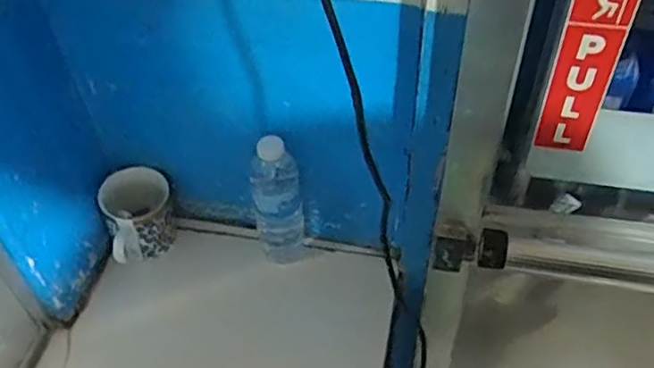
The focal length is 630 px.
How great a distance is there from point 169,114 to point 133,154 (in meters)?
0.093

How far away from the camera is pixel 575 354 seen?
1.692 metres

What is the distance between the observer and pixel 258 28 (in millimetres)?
640

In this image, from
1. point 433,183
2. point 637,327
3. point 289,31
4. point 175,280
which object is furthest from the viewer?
point 637,327

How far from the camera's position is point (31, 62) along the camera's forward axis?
679 millimetres

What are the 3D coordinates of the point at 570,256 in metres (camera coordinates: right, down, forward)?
(0.248, 0.074, 0.647)

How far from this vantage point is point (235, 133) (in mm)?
777

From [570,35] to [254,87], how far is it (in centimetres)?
34.2

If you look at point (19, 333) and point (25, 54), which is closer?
point (25, 54)

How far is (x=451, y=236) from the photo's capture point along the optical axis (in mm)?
721

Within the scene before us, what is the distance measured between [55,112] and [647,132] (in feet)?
2.048

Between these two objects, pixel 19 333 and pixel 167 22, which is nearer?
pixel 167 22

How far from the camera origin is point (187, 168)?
833 mm

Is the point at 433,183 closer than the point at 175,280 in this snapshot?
Yes

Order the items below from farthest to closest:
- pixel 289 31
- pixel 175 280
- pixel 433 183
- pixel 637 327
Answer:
pixel 637 327 > pixel 175 280 > pixel 433 183 > pixel 289 31

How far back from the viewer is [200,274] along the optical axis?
817 millimetres

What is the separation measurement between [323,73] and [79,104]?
310mm

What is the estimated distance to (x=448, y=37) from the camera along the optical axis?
1.884 feet

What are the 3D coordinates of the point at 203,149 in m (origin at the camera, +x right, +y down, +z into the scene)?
(-0.157, -0.044, 0.806)

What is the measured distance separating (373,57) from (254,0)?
0.430 ft

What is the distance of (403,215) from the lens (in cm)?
79.6

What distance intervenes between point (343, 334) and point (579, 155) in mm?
343

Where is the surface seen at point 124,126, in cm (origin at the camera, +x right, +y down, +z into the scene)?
(-25.2, -7.2, 78.9)
